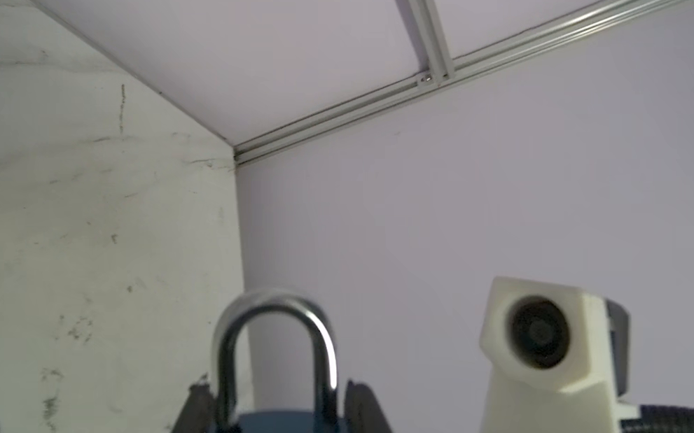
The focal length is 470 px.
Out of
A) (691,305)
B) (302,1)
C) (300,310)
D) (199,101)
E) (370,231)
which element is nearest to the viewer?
(300,310)

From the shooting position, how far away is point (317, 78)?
29.14 inches

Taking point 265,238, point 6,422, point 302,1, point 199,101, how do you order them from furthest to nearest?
1. point 265,238
2. point 199,101
3. point 302,1
4. point 6,422

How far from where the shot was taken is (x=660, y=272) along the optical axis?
0.65 m

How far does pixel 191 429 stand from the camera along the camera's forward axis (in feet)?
0.28

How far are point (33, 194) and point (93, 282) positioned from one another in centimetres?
10.3

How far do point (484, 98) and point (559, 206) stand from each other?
0.606 ft

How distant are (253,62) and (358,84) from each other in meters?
0.19

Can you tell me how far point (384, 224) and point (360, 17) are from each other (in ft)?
1.00

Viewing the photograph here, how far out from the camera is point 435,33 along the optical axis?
653 mm

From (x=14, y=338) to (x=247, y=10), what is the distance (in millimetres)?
422

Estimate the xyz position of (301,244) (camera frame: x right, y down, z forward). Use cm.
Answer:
(-8.3, 4.1, 81.5)

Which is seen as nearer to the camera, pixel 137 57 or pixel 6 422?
pixel 6 422

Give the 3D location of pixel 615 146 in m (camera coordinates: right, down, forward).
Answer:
(0.360, -0.095, 0.694)

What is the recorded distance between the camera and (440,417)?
2.319 ft

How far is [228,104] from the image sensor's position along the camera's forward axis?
0.75 m

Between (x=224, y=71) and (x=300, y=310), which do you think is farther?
(x=224, y=71)

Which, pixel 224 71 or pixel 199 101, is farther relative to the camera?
pixel 199 101

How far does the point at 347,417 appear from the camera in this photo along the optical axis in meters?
0.09

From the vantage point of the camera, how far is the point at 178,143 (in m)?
0.67

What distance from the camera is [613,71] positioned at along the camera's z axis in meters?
0.71

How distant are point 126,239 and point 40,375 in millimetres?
166

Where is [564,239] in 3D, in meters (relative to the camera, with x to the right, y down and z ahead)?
(0.286, 0.023, 0.695)
